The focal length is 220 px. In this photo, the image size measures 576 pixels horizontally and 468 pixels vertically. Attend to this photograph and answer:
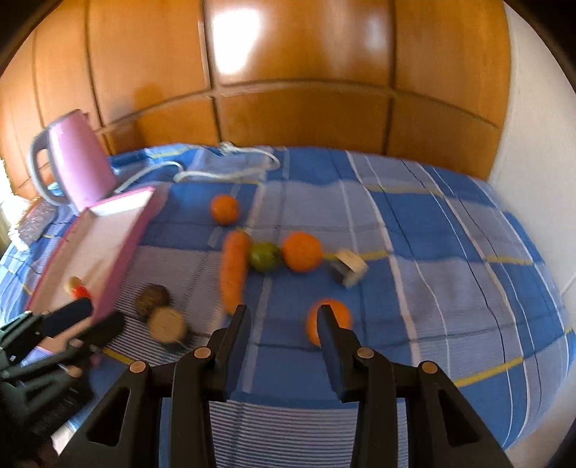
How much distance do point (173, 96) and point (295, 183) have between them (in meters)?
0.376

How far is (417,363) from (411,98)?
50.4cm

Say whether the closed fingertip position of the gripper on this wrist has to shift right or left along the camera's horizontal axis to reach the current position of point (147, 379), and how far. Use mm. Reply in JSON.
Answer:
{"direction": "left", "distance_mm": 50}

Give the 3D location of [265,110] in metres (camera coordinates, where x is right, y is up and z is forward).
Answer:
(-0.038, 0.305, 0.411)

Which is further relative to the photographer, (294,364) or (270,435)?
(294,364)

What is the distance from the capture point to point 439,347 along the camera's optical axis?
0.143 m

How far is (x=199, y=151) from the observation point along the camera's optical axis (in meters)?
0.439

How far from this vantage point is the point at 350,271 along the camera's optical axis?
0.193m

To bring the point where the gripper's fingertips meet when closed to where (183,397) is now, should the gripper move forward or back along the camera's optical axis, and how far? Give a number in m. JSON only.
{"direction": "back", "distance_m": 0.077}

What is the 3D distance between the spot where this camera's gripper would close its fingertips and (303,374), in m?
0.063

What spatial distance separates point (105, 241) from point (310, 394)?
13.91 inches

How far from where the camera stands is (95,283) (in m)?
0.213

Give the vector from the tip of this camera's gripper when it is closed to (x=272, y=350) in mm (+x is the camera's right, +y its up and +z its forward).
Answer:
(-10, -44, 37)

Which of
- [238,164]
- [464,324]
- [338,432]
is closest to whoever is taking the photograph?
[338,432]

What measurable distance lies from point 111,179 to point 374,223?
543mm

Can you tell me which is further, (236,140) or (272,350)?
(236,140)

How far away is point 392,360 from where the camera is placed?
0.145 m

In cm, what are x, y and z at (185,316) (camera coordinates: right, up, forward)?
(-9.3, -6.2, 19.0)

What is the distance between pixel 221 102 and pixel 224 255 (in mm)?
389

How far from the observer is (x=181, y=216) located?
0.305 m

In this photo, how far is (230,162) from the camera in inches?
15.81

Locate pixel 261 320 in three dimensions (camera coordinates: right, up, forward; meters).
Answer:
(-0.019, -0.061, 0.188)

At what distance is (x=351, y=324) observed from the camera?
180 mm

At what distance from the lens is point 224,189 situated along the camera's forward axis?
0.339 metres

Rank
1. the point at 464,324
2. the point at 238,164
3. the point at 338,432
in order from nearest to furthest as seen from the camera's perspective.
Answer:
the point at 338,432, the point at 464,324, the point at 238,164

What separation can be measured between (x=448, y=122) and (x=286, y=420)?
62.9 centimetres

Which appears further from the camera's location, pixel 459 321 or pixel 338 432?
pixel 459 321
